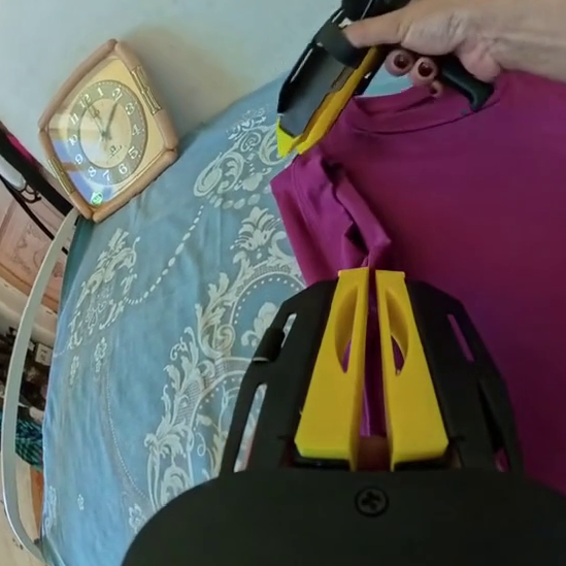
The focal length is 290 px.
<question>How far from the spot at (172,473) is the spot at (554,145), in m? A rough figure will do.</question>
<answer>My estimate is 0.53 meters.</answer>
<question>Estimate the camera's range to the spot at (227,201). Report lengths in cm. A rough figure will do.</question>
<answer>About 45 centimeters.</answer>
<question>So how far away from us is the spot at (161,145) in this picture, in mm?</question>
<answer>About 689 millimeters.</answer>
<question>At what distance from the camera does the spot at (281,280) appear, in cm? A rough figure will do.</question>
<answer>30 centimeters.</answer>
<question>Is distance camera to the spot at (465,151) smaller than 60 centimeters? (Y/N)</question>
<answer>Y.</answer>
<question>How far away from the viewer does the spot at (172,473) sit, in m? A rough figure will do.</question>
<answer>Roughly 0.26 meters from the viewpoint.</answer>
